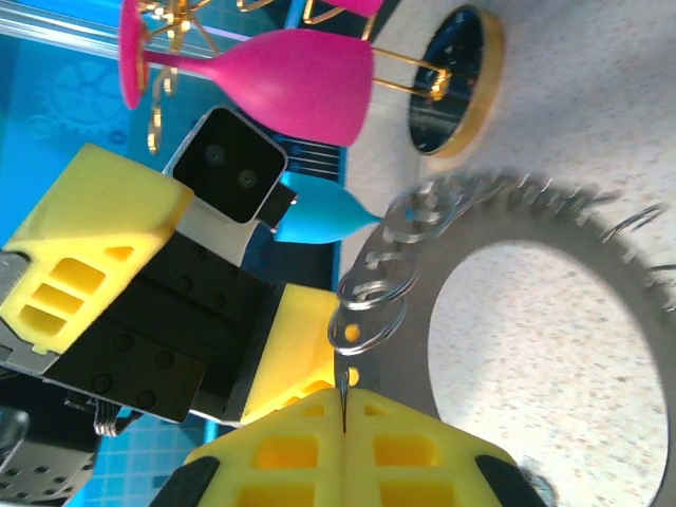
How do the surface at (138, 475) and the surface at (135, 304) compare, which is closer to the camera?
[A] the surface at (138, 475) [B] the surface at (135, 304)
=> [B]
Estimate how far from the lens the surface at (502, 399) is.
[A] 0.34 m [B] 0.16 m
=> [A]
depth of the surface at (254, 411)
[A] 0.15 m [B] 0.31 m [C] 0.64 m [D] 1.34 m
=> [A]
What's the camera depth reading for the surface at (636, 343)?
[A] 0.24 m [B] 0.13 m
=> [A]
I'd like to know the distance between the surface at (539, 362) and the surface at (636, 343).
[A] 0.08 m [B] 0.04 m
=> [A]
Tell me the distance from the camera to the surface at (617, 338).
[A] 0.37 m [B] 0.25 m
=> [B]
